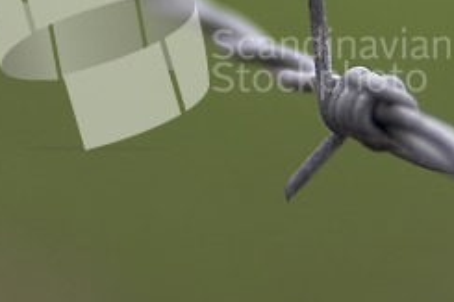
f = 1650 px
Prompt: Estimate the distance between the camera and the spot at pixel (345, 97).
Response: 20.4 cm.

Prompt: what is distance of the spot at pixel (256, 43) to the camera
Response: 23.0 cm.

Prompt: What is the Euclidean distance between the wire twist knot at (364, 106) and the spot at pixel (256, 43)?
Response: 3.0 cm.

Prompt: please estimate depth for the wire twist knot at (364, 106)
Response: 20.3 cm.

